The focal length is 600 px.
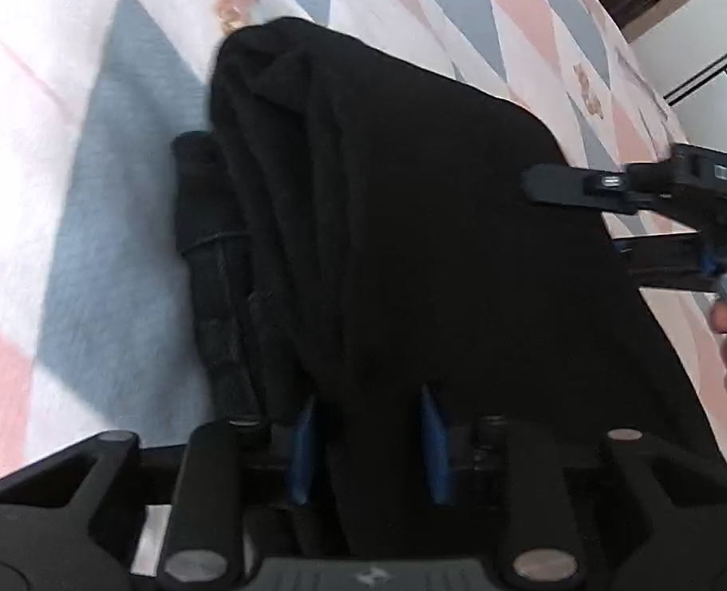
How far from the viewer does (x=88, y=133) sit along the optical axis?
0.159 m

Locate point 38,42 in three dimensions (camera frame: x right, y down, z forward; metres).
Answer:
(-0.102, -0.077, 0.155)

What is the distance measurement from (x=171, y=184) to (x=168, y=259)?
0.025 m

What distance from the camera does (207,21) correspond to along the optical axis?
213 millimetres

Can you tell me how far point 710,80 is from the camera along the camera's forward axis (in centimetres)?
170.6

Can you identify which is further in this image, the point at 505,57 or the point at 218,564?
the point at 505,57

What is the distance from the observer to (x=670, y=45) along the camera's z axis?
5.725 ft

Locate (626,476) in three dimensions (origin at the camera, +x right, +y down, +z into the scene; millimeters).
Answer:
(39, 27, 80)

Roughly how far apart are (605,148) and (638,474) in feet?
2.056

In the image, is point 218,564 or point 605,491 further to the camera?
point 605,491

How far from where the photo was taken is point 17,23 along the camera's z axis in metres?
0.152

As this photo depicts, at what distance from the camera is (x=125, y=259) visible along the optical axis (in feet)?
0.516

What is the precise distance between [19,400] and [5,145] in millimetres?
71

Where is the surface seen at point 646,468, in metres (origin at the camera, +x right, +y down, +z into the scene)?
(0.043, 0.027, 0.082)

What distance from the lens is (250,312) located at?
161mm

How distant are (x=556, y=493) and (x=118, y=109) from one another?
0.527 feet

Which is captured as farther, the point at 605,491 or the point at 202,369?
the point at 202,369

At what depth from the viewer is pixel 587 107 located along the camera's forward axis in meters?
0.631

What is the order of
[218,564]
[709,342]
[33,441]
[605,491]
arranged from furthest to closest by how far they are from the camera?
[709,342] > [33,441] > [605,491] > [218,564]

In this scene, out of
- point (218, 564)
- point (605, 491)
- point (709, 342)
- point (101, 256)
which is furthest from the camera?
point (709, 342)

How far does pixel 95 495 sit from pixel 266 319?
0.085 metres

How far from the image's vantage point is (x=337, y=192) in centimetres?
15.7

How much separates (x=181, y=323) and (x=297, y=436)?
0.233 ft
